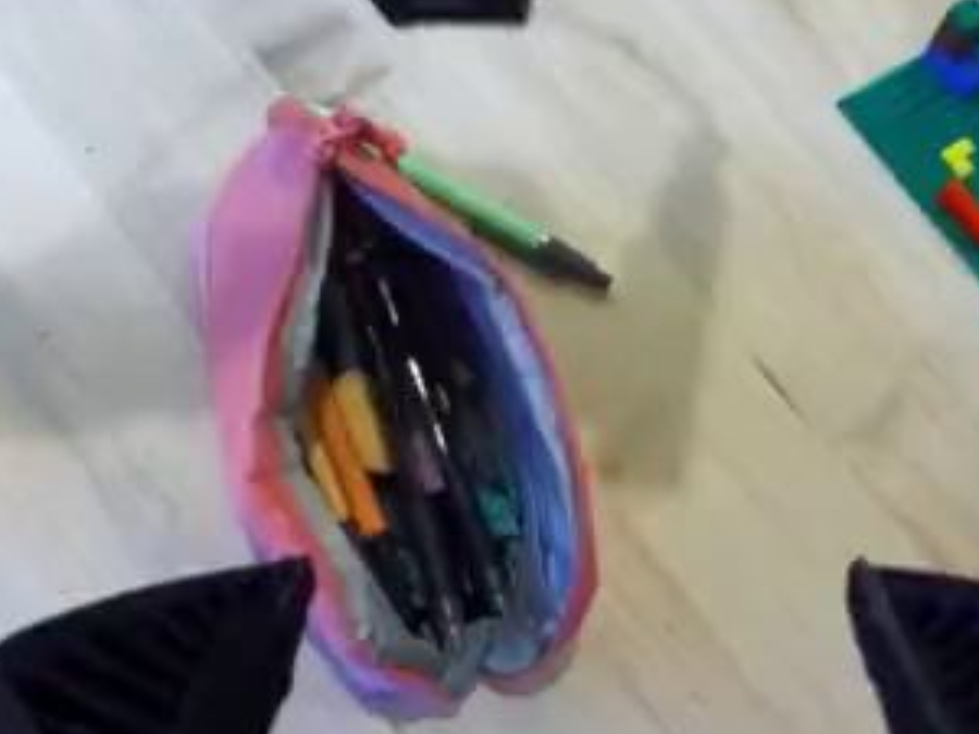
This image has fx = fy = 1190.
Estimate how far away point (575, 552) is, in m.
0.38
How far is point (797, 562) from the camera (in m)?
0.48
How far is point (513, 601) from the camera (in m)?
0.42
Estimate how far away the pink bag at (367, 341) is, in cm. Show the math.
True span ~ 20.7 cm
Edges: (295, 102), (472, 682)
Span in pixels = sqrt((472 - 295)**2 + (682 - 102)**2) = 606 px
Distance = focal length * true span / span in pixels = 1190 * 20.7 / 606 = 40.6 cm
